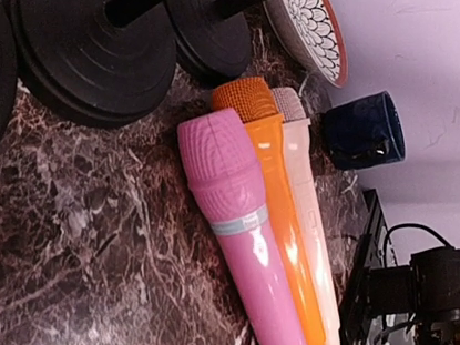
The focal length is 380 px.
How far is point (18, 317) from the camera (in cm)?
12.7
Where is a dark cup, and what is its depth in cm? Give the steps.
Location: (364, 137)
Opposite edges: (354, 101), (371, 165)
Apparent span = √((371 − 354)² + (165 − 101)²) = 66 px
Actual span ≈ 8.1 cm
Depth = focal length × actual span / apparent span = 380 × 8.1 / 66 = 46.6 cm
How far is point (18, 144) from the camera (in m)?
0.143
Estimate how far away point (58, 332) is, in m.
0.141
